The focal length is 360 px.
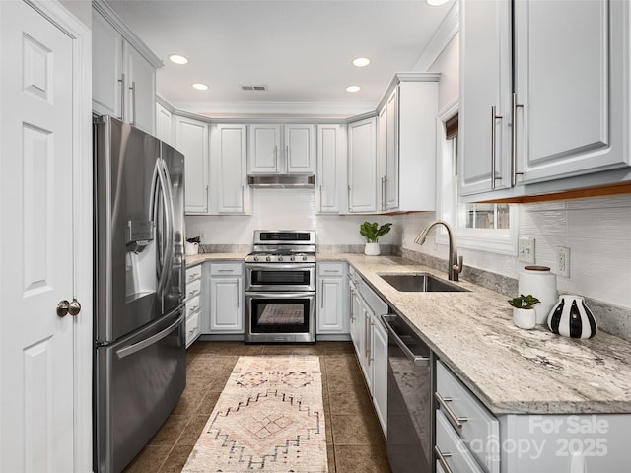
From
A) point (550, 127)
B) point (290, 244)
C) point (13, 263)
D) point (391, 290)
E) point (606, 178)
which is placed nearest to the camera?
point (606, 178)

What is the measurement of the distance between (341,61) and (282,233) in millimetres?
2017

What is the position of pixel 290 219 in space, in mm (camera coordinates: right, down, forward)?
(-310, -212, 4484)

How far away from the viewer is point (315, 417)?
241 cm

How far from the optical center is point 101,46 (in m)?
1.87

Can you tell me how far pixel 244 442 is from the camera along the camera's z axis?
2123 millimetres

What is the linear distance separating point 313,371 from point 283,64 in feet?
8.97

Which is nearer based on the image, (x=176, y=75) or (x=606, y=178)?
(x=606, y=178)

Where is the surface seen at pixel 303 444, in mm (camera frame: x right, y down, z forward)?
(-71, 1207, 2107)

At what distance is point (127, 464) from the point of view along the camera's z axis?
1861 millimetres

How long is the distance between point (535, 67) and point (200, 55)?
2.82 m

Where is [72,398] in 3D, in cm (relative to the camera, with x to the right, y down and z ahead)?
(-106, 70, 158)

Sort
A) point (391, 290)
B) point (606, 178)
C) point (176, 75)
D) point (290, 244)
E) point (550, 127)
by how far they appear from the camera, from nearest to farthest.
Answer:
point (606, 178) → point (550, 127) → point (391, 290) → point (176, 75) → point (290, 244)

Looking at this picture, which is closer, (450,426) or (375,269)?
(450,426)

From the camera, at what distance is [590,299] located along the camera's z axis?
1.29 meters

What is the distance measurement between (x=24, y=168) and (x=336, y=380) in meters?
2.51

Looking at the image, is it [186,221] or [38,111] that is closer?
[38,111]

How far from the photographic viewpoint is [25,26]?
1304 mm

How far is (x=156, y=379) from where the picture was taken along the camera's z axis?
213cm

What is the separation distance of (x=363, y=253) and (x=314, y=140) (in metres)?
1.48

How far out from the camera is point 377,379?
2.20 metres

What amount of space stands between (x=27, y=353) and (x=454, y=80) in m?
2.79

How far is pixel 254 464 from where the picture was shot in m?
1.93
